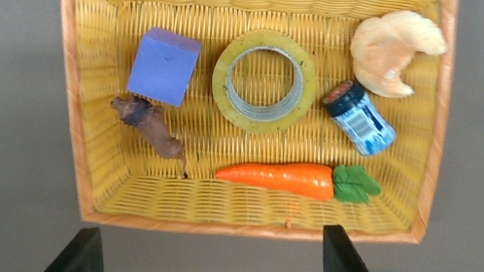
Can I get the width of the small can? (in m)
0.041 m

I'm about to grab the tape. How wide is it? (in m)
0.110 m

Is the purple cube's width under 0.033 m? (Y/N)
N

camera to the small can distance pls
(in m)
0.408 m

